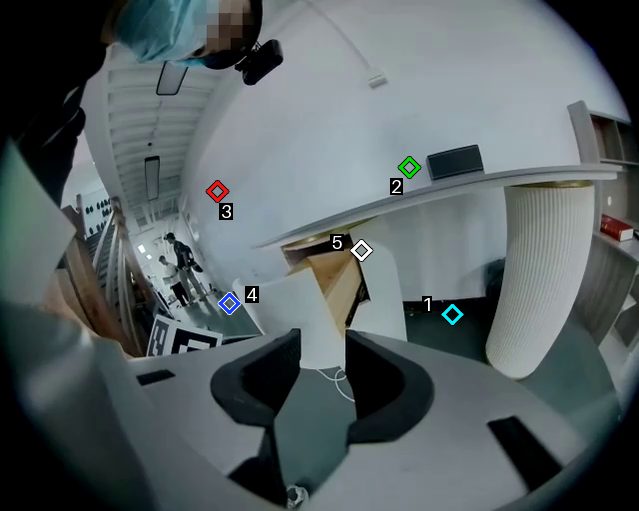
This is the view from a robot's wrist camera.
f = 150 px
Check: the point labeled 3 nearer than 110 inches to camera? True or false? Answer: true
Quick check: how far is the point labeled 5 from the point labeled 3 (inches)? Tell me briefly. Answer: About 74.3 inches apart.
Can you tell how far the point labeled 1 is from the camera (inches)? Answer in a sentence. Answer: I'd estimate 27.1 inches.
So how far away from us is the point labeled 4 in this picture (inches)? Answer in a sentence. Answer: I'd estimate 91.3 inches.
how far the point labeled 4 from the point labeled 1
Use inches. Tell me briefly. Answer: roughly 115.6 inches
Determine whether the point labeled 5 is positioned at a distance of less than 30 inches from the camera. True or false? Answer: true
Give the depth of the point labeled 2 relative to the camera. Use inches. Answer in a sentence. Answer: It's roughly 23.1 inches from the lens.
